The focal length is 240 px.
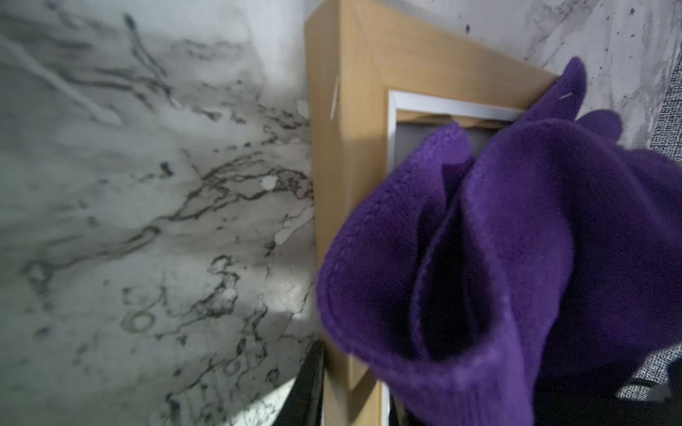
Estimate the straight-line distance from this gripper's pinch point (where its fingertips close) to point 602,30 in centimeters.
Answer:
29.5

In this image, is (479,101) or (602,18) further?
(602,18)

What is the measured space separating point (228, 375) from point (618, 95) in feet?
1.251

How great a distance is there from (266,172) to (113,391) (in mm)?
68

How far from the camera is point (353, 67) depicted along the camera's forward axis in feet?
0.211

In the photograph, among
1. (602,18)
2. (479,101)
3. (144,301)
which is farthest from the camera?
(602,18)

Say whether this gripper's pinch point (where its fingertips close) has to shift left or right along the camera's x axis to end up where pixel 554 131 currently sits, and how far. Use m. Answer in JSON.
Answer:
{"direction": "right", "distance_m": 0.072}

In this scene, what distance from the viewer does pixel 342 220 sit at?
0.070 meters

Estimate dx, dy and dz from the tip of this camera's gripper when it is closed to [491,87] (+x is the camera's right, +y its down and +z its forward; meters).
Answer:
(0.060, -0.099, 0.002)

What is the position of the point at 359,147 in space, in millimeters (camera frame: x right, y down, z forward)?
(4, -18, 68)

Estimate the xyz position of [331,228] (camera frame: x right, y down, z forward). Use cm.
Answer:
(-0.4, 0.4, 7.5)

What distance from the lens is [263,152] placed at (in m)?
0.072

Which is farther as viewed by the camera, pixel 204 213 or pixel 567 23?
pixel 567 23

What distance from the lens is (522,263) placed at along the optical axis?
0.075 meters

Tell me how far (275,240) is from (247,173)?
0.022 meters

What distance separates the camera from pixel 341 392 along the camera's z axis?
0.258 ft

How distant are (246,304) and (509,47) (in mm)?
175

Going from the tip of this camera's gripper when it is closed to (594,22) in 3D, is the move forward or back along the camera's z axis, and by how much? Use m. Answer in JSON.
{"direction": "forward", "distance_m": 0.086}

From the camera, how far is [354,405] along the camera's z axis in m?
0.078

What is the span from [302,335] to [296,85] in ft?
0.265

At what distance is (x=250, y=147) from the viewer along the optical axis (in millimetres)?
70

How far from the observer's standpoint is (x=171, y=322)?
0.219 feet

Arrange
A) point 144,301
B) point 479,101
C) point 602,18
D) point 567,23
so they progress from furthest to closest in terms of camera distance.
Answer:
point 602,18 > point 567,23 > point 479,101 > point 144,301

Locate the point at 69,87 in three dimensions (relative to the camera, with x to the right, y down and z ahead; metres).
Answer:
(-0.057, -0.024, 0.050)

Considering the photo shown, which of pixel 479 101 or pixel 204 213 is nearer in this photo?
pixel 204 213

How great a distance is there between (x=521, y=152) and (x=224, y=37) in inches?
3.83

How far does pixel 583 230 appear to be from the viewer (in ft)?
0.274
